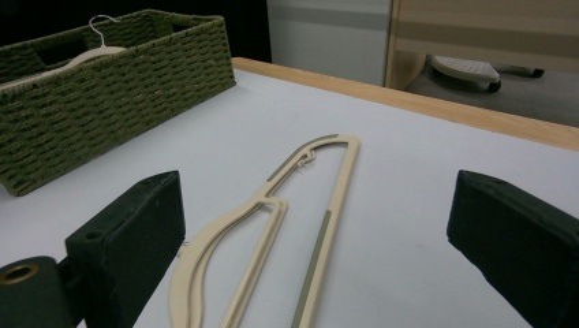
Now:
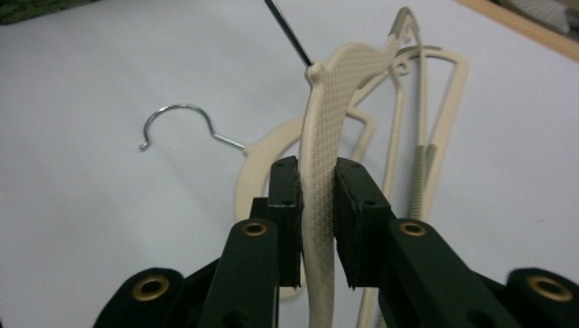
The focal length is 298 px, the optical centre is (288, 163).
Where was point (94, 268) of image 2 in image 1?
out of view
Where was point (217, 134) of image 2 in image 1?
hidden
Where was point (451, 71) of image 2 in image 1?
[344, 151]
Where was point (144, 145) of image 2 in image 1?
hidden
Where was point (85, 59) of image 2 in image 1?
[73, 208]
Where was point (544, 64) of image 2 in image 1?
[416, 127]
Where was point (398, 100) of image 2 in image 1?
[303, 183]
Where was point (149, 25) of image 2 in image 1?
[120, 172]
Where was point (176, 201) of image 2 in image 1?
hidden
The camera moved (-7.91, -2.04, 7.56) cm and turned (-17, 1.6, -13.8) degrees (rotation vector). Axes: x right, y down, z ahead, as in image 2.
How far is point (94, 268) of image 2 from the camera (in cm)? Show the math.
In image 1: out of view, so can't triangulate
Depth: about 15.8 cm
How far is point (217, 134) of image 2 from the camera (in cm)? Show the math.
In image 1: hidden, so can't triangulate
Depth: about 21.7 cm
